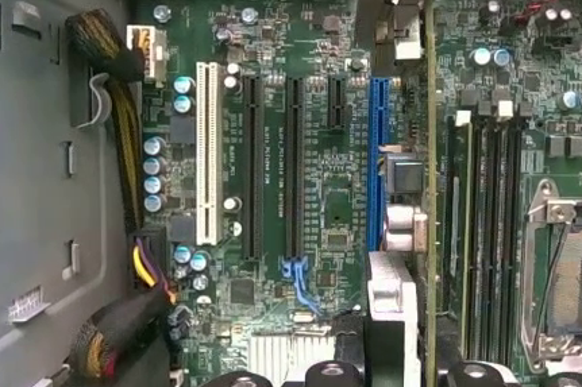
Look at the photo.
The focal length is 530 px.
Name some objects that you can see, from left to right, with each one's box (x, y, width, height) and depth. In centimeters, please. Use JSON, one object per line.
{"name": "black cable bundle", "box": [65, 9, 79, 224], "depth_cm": 18.8}
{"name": "black cable bundle", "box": [69, 286, 101, 93], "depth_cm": 19.7}
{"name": "white expansion slot", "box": [196, 62, 25, 183], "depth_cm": 25.1}
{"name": "black memory slot", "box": [242, 76, 23, 183], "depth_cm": 25.4}
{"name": "black memory slot", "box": [284, 77, 21, 182], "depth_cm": 25.7}
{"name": "blue expansion slot", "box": [366, 78, 24, 173], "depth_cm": 25.6}
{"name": "black memory slot", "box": [440, 116, 19, 194], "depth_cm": 27.1}
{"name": "black memory slot", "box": [463, 127, 23, 232], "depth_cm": 27.3}
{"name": "black memory slot", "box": [474, 125, 22, 235], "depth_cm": 27.1}
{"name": "black memory slot", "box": [483, 121, 23, 239], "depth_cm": 26.8}
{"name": "black memory slot", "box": [492, 123, 29, 242], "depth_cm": 27.1}

